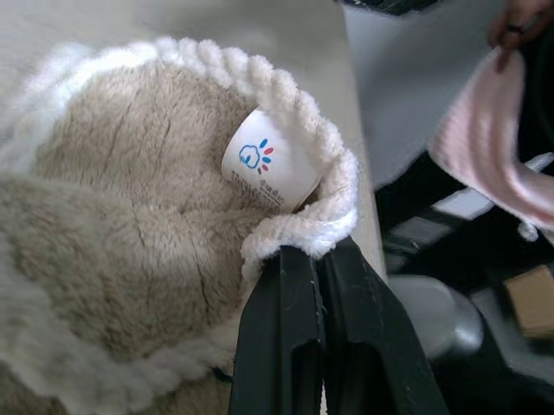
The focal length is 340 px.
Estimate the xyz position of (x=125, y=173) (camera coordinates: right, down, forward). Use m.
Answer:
(-0.049, -0.012, 0.111)

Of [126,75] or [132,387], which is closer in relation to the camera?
[132,387]

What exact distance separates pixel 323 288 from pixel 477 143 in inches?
22.60

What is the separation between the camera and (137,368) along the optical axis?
0.271 feet

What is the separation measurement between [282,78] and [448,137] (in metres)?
0.552

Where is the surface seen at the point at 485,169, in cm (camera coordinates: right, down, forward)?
(33.8, -6.4, 54.7)

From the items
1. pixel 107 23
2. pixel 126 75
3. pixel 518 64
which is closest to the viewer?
pixel 126 75

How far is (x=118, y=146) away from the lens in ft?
0.371

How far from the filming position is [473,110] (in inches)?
20.77

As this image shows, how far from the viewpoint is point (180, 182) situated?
0.115 metres

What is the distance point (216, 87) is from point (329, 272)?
0.266 ft

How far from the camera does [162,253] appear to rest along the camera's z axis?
0.329 feet

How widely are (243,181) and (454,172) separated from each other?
0.569m

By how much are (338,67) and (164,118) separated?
18.1cm

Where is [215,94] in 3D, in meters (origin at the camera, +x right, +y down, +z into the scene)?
(-0.022, -0.040, 0.120)

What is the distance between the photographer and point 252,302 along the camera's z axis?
0.067 m

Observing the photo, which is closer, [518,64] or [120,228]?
[120,228]

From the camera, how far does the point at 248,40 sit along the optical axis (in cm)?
23.1

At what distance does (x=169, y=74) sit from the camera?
0.125 meters

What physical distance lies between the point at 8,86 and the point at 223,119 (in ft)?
0.258

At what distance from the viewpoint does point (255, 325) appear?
6.4 centimetres

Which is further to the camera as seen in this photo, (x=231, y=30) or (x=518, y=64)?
(x=518, y=64)

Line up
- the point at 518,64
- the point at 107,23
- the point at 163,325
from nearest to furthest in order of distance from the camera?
the point at 163,325
the point at 107,23
the point at 518,64
